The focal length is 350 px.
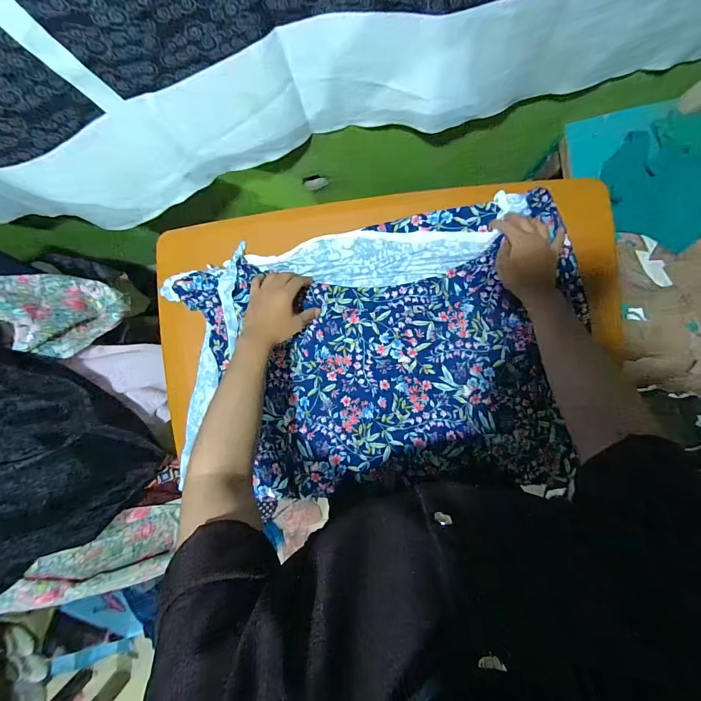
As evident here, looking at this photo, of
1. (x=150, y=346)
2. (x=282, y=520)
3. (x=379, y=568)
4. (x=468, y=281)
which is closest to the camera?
(x=379, y=568)

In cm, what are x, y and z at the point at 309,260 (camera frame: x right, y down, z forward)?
(-6.7, -14.5, 56.5)

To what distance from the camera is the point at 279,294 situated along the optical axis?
1.648 feet

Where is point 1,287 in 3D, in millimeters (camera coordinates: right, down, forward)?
(-630, -114, 629)

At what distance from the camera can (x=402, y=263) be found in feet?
1.84

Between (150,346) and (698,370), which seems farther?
(150,346)

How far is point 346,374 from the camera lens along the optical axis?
57.8cm

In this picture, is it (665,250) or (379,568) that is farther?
(665,250)

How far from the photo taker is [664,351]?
62.9cm

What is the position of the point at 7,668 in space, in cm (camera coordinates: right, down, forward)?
(-106.0, 98.4, 107.8)

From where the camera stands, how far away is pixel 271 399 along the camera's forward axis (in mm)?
582

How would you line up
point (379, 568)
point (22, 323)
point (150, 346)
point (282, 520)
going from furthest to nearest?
1. point (282, 520)
2. point (150, 346)
3. point (22, 323)
4. point (379, 568)

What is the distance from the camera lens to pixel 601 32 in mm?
506

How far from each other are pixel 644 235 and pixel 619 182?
10.8 centimetres

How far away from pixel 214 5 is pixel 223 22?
20 millimetres

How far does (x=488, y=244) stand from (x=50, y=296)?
813 millimetres

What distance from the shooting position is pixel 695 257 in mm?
611

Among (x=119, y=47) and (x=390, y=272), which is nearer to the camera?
(x=119, y=47)

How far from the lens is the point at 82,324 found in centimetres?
69.3

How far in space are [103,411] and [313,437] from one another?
40.0cm

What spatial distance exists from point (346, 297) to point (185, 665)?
46.2 centimetres

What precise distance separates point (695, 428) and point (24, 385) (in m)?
1.13

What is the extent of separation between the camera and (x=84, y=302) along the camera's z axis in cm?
72.0
